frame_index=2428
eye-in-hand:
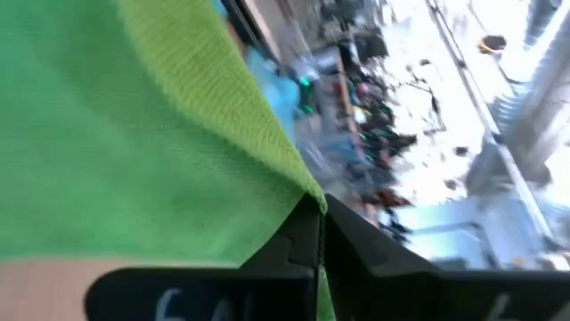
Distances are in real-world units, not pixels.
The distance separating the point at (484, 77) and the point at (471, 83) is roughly 0.5 feet.
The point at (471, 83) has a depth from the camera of 10.5 feet.
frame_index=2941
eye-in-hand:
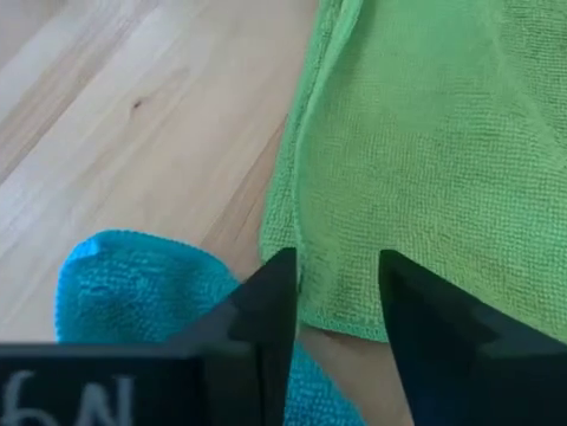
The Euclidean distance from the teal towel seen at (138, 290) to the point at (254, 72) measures 0.4 feet.
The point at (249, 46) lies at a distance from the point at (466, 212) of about 0.4 feet.
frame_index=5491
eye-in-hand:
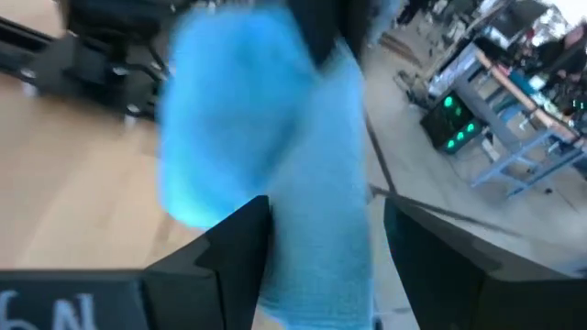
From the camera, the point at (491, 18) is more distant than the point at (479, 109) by 1.4 feet.
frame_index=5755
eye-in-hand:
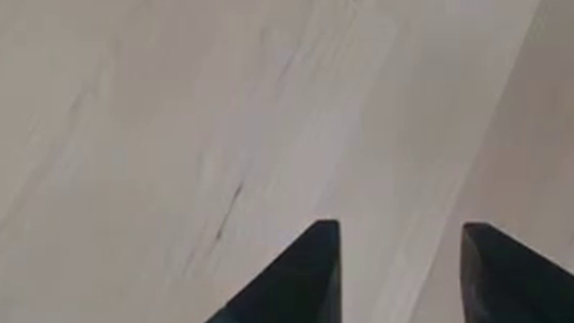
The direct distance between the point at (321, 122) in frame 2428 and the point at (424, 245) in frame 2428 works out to 5.8 feet.
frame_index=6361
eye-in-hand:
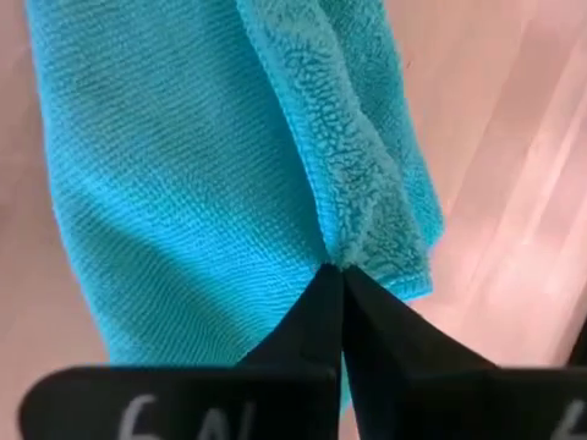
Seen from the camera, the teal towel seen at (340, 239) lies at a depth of 0.4 feet.
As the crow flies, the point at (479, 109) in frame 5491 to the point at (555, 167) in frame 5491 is 3.0 feet.
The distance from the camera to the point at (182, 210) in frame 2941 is 0.5 feet.
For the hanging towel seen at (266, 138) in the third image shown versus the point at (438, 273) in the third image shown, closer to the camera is the point at (438, 273) in the third image shown.
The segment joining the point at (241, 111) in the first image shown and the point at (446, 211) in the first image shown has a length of 12.3 feet.
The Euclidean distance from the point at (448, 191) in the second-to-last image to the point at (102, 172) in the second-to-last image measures 0.4 feet.
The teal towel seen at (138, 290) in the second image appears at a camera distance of 0.4 feet.
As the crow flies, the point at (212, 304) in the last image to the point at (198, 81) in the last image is 0.2 feet.
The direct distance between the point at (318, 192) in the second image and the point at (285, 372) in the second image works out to 0.3 feet.
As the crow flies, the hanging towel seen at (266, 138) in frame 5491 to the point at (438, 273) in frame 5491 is 0.3 feet.
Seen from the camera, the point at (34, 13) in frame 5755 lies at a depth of 0.8 feet.
